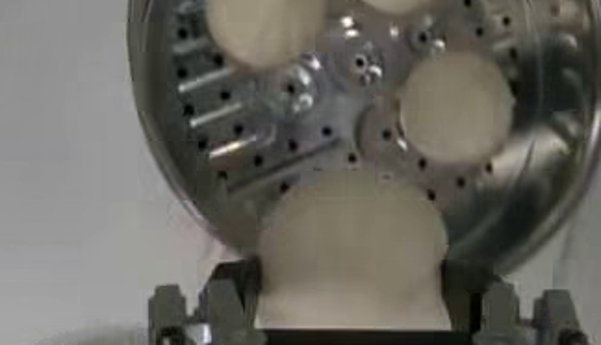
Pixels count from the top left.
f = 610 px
**Question:** Looking at this photo, what's the depth of pixel <299, 8>, in millimetres?
**Answer:** It's 352 millimeters away.

**Question:** Pixel <195, 132> and pixel <114, 260>: which of them is farther from the lens?
**Answer:** It would be pixel <114, 260>.

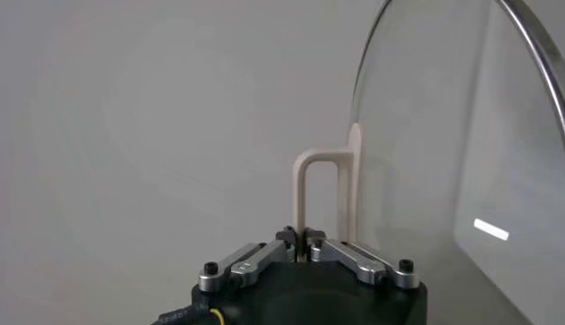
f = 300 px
**Question:** Looking at this photo, what's the depth of pixel <111, 298>, in millimetres?
**Answer:** It's 683 millimeters away.

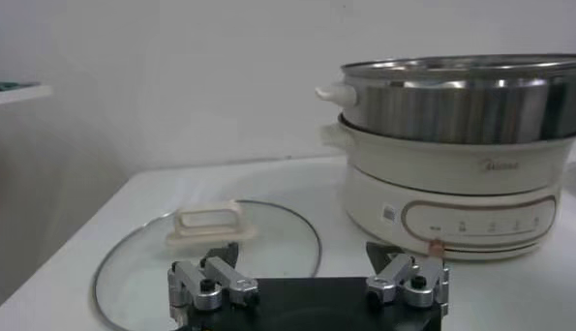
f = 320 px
**Question:** Looking at this photo, what's the depth of pixel <41, 244>, in millimetres?
**Answer:** It's 797 millimeters away.

